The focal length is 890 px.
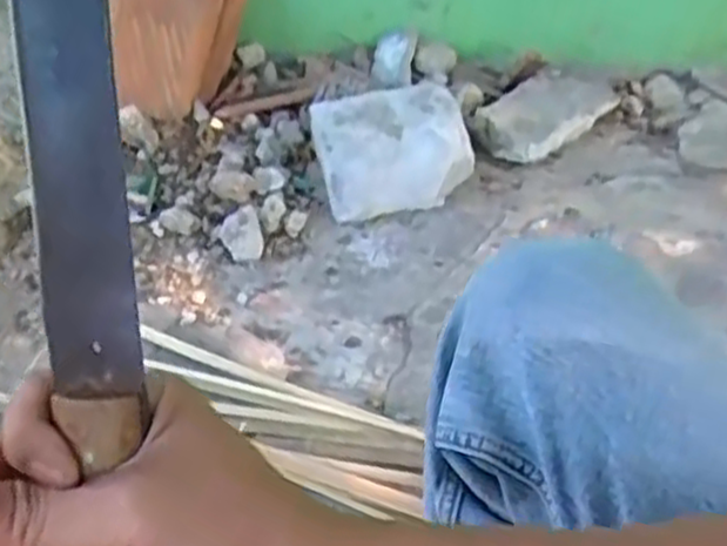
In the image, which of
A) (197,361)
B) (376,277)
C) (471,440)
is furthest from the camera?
(376,277)

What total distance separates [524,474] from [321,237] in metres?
0.925

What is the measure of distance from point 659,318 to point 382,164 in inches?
33.82

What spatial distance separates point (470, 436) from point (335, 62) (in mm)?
1322

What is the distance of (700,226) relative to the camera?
48.45 inches

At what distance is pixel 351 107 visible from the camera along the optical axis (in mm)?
1405

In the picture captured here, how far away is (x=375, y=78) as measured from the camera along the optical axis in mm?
1602

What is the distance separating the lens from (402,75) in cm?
155.4

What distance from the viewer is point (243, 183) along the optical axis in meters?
1.370

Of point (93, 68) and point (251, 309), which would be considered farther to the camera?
point (251, 309)

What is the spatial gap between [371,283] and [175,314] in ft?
0.889

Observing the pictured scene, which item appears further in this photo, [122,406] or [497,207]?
[497,207]

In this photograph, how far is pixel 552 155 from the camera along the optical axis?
1.415 meters

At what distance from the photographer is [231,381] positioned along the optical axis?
1.067m

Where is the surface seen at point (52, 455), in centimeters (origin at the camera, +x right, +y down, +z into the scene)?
(-9.3, 5.5, 26.6)

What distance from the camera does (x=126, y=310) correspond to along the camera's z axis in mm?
273

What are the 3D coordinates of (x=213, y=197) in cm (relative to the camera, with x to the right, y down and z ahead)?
(-23.2, -11.6, 137.2)

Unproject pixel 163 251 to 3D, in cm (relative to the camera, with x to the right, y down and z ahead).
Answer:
(-29.2, -3.1, 129.9)

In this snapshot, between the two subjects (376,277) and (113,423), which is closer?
(113,423)

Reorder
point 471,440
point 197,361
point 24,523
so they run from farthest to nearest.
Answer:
point 197,361
point 471,440
point 24,523

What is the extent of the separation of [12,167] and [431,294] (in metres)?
0.723

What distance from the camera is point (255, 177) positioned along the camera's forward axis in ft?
4.621

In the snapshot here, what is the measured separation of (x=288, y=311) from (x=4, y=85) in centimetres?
63.7
